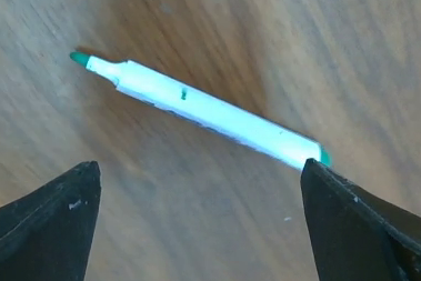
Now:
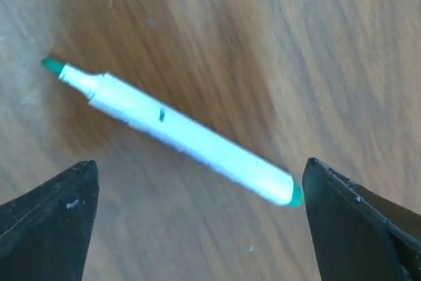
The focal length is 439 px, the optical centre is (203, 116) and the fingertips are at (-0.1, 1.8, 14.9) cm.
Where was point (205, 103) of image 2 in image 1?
[225, 79]
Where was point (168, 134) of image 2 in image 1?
[191, 113]
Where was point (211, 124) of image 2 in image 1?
[233, 99]
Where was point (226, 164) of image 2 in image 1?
[251, 137]
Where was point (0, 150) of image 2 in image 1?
[43, 140]
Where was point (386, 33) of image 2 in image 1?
out of view
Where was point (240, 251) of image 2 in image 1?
[276, 222]
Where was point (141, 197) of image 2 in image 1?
[175, 174]
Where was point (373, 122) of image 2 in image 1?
[396, 84]
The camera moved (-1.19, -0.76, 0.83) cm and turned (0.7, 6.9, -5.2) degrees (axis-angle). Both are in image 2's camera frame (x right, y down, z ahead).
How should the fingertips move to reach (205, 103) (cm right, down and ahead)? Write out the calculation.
Same point in image 1: (225, 79)
Lens distortion: small
Corrected for the turn = (225, 79) rotated by (-0.7, -6.9, 5.2) degrees = (175, 84)
Parallax in x = 175 − 205 = -30 px
Pixels from centre = 175 − 203 = -28 px
Depth = (focal length × move right − pixels from centre × move ahead) ÷ parallax = (439 × (-1.19) − (-28) × 0.83) ÷ (-30) = (-522.41 − (-23.24)) ÷ (-30) = -499.17 ÷ (-30) = 16.6 cm
Right of the camera = (x − centre x) × depth ÷ focal length = (205 − 203) × 16.6 ÷ 439 = 0.1 cm
Down from the camera = (y − centre y) × depth ÷ focal length = (103 − 116) × 16.6 ÷ 439 = -0.5 cm
From the fingertips = (right, down, depth) − fingertips = (0.1, -0.5, 16.6) − (-0.1, 1.8, 14.9) = (0.2, -2.3, 1.7) cm
Between the fingers? no
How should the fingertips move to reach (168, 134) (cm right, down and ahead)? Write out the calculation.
Same point in image 1: (191, 113)
Lens distortion: small
Corrected for the turn = (191, 113) rotated by (-0.7, -6.9, 5.2) degrees = (138, 115)
Parallax in x = 138 − 168 = -30 px
Pixels from centre = 138 − 203 = -65 px
Depth = (focal length × move right − pixels from centre × move ahead) ÷ parallax = (439 × (-1.19) − (-65) × 0.83) ÷ (-30) = (-522.41 − (-53.95)) ÷ (-30) = -468.46 ÷ (-30) = 15.6 cm
Right of the camera = (x − centre x) × depth ÷ focal length = (168 − 203) × 15.6 ÷ 439 = -1.2 cm
Down from the camera = (y − centre y) × depth ÷ focal length = (134 − 116) × 15.6 ÷ 439 = 0.6 cm
From the fingertips = (right, down, depth) − fingertips = (-1.2, 0.6, 15.6) − (-0.1, 1.8, 14.9) = (-1.1, -1.2, 0.7) cm
Between the fingers? maybe
